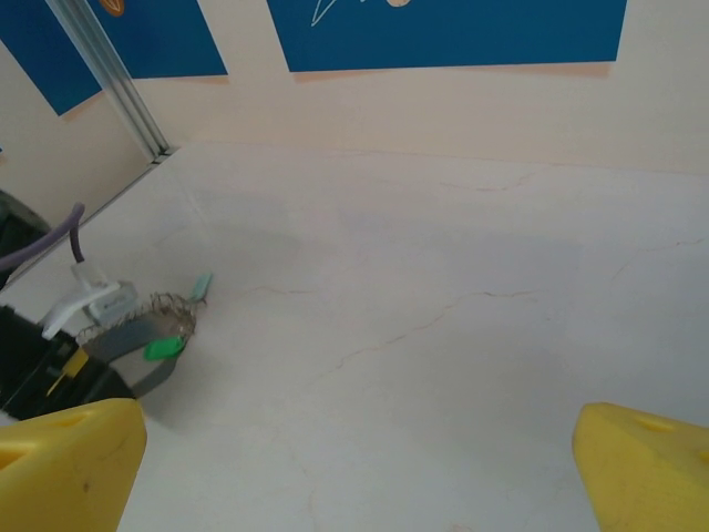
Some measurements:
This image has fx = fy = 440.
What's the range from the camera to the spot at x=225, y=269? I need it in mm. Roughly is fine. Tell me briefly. 548 millimetres or so.
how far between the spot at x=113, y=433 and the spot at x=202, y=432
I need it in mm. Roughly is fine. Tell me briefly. About 342 millimetres.
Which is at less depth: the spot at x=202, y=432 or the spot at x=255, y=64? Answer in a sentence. The spot at x=202, y=432 is the nearer one.
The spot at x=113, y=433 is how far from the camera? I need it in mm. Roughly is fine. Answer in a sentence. I'd say 84 millimetres.
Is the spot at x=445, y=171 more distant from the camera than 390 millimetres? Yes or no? Yes.
